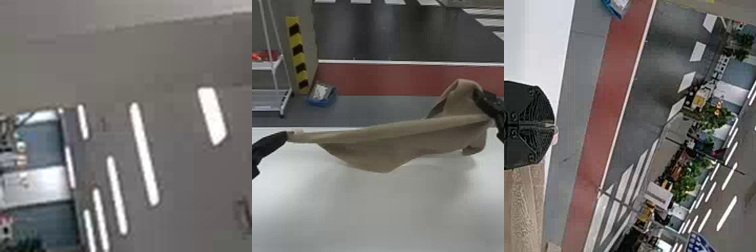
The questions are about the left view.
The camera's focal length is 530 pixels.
What distance separates the surface at (162, 186) from the camera, in cm?

615 centimetres.

Find out if the surface at (192, 28) is farther than 400 centimetres from the camera
True or false?

False.

The surface at (157, 238) is how far from the camera, in cm?

662 centimetres.

Who is nearer to the camera, the surface at (120, 128) or the surface at (40, 126)?

The surface at (120, 128).

how far away is the surface at (62, 226) from the camera in this shot
(in cm)

1479 centimetres.

Tell me how far into the scene the surface at (10, 250) sits, measured from the camera. (in cm)

1433 centimetres.

